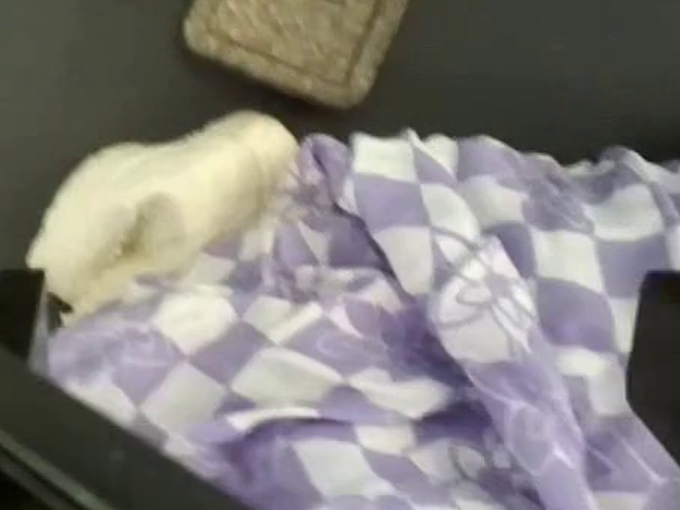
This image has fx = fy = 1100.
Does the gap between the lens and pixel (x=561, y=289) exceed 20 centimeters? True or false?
true
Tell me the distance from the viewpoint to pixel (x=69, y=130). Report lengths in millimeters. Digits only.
277
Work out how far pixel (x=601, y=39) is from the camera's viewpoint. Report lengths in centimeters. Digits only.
30.4
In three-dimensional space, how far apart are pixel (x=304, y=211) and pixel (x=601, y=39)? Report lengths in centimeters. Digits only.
9.9
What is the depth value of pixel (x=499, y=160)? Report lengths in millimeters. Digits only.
269
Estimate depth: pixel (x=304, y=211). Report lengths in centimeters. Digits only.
26.1
